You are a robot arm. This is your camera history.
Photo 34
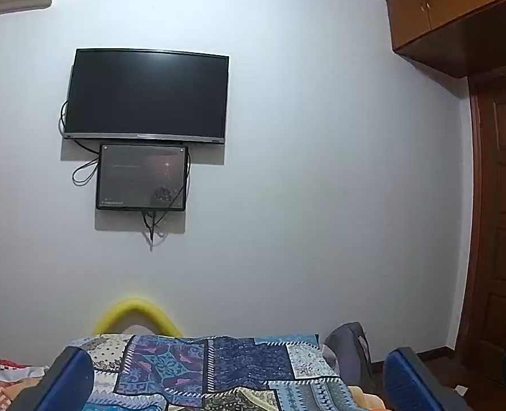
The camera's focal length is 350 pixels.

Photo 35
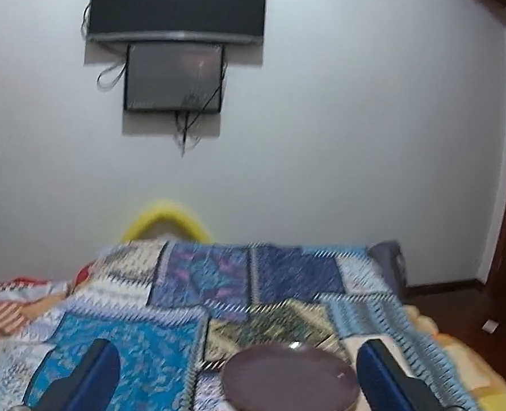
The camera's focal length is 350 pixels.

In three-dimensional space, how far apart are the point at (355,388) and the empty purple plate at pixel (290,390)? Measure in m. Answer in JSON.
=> {"result_m": 0.09}
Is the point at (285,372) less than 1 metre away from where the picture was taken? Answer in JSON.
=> {"result": true}
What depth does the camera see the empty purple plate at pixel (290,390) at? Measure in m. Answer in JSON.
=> {"result_m": 0.42}
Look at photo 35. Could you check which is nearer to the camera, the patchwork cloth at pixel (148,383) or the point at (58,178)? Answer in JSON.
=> {"result": "patchwork cloth at pixel (148,383)"}
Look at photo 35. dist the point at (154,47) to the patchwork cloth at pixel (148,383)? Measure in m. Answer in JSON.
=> {"result_m": 1.25}
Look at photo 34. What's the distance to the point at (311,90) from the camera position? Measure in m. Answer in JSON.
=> {"result_m": 1.77}
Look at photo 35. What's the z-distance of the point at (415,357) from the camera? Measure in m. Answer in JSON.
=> {"result_m": 0.50}
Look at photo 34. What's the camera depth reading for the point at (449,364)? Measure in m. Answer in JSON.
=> {"result_m": 1.95}
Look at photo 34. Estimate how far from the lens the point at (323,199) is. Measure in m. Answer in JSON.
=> {"result_m": 1.78}
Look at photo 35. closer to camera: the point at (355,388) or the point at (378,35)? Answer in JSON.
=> {"result": "point at (355,388)"}
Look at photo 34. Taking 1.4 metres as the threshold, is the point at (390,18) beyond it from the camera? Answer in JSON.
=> {"result": true}
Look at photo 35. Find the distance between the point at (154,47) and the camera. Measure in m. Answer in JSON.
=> {"result_m": 1.26}
